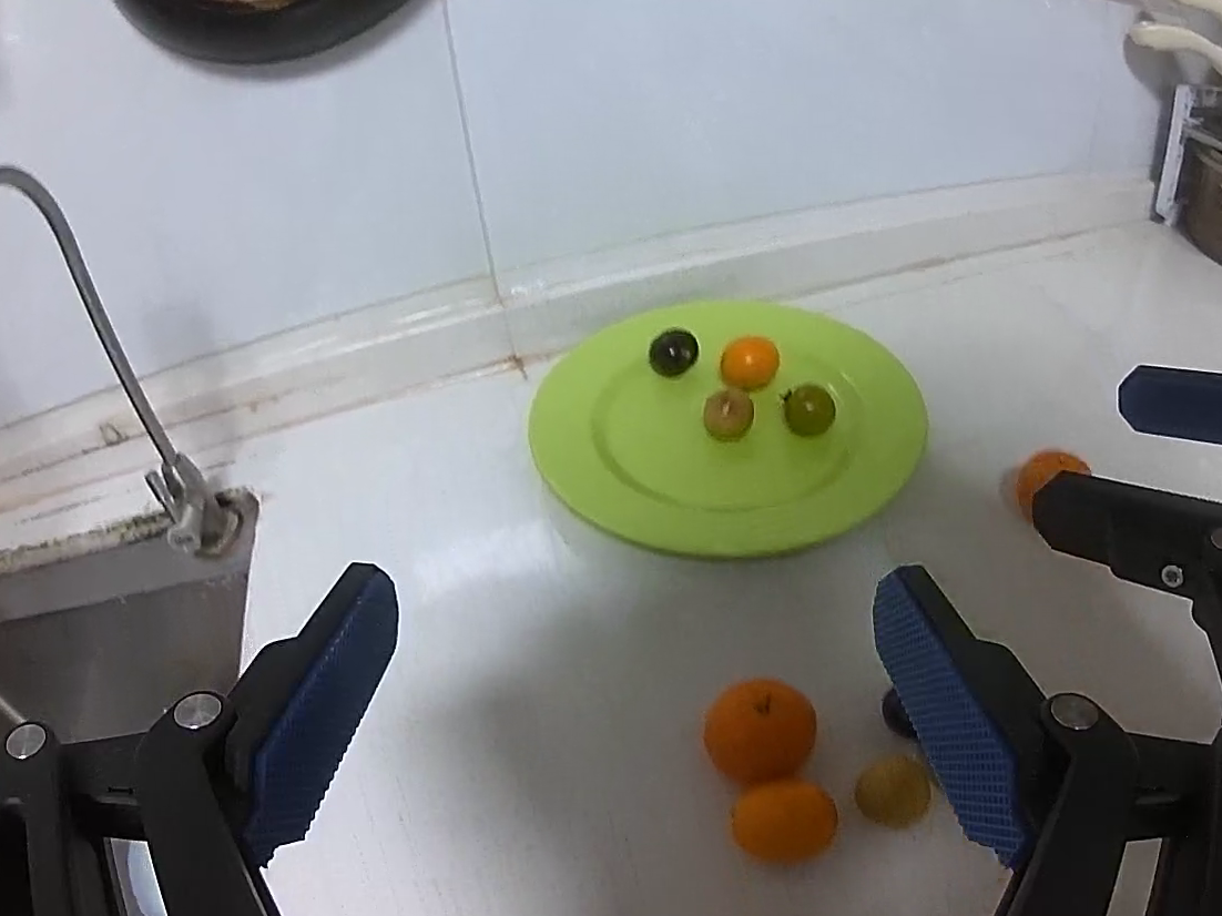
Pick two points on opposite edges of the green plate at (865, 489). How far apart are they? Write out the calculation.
Physical span ~ 21.5 cm
Edges: (527, 429), (928, 429)
Span in pixels = 928 - 527 = 401 px
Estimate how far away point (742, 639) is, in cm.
27.0
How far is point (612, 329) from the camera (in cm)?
43.8
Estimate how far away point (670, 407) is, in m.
0.394
